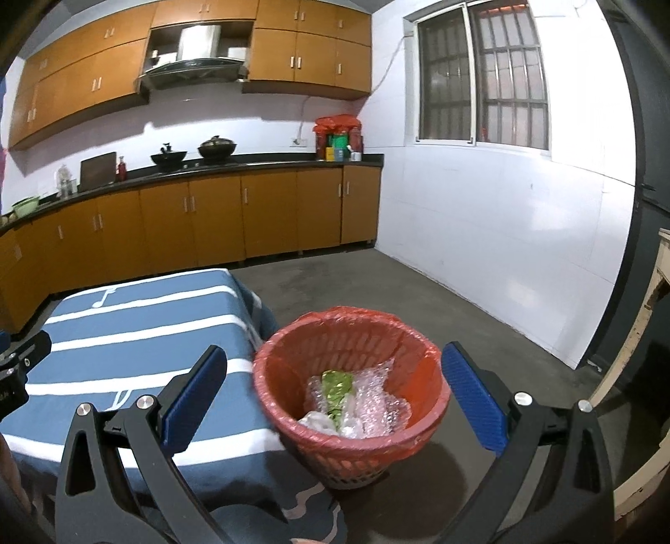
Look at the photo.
What is the distance between the surface at (133, 234) and the surface at (540, 272), measured point to point (feet)?
8.3
What is the distance between the surface at (504, 417) and the surface at (361, 227), measured point to point (feet)?
7.3
What is the distance between the surface at (465, 186) and the surface at (327, 64), measured point to point (feet)?
5.1
How much distance separates the camera from the surface at (133, 234) (feet)?
4.6
In this image, is the surface at (361, 227) over 10 ft away from the camera?
No
Report the depth value at the surface at (448, 477). Report lengths in feet.
1.7
For my depth test, please say which of the surface at (540, 272) and the surface at (327, 64) is the farther object.
surface at (327, 64)
